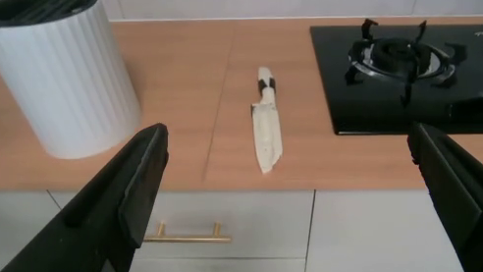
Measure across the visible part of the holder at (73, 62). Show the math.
Physical span ≈ 13.9 cm
Opposite edges: (13, 93), (115, 42)
Span in the image = √((115 - 13)² + (93 - 42)²) = 114 px
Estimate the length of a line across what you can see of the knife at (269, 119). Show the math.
Physical span ≈ 4.2 cm
Opposite edges: (252, 121), (279, 118)
Span in the image = √((279 - 252)² + (121 - 118)²) = 27 px
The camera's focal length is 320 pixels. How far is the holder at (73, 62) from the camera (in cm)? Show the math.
Depth = focal length · physical span / span in the image = 320 · 13.9 / 114 = 39.0 cm
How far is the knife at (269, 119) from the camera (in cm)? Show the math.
Depth = focal length · physical span / span in the image = 320 · 4.2 / 27 = 49.8 cm
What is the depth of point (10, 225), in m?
0.523
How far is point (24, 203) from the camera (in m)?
0.473
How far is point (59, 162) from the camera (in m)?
0.465
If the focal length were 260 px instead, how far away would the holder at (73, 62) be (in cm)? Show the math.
Depth = focal length · physical span / span in the image = 260 · 13.9 / 114 = 31.7 cm
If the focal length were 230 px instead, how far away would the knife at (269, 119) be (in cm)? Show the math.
Depth = focal length · physical span / span in the image = 230 · 4.2 / 27 = 35.8 cm
